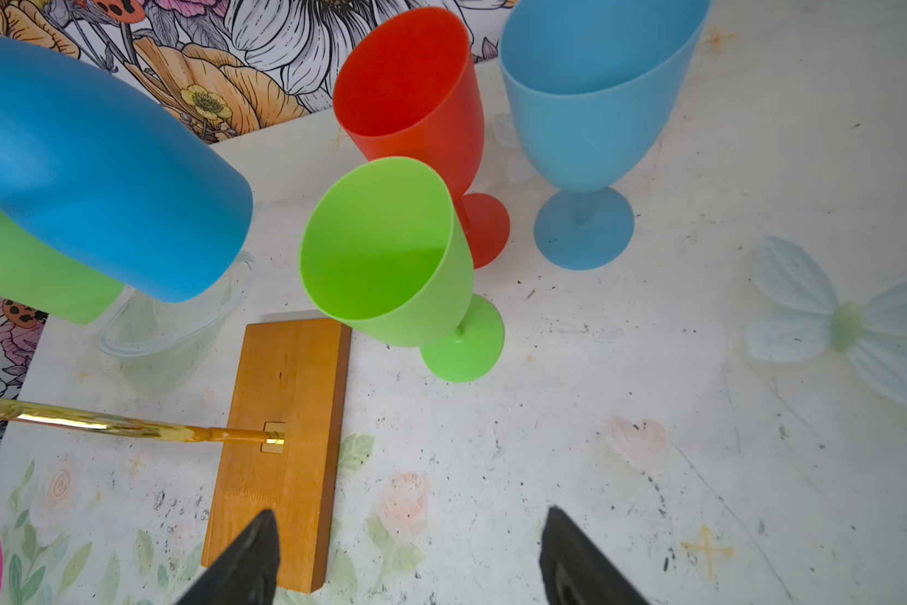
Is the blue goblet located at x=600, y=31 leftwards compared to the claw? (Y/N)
N
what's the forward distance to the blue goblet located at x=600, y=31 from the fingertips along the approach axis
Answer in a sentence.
Along where the gripper points, the separation between its tips and the blue goblet located at x=600, y=31 is 7.2 in.
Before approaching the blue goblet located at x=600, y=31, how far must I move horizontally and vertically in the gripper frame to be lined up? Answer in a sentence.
Aligning the claw with the blue goblet located at x=600, y=31 in the end effector's frame takes 4.2 in right and 5.1 in up.
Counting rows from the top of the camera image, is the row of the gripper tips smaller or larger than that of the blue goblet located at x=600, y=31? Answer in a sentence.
The row number is larger for the gripper tips.
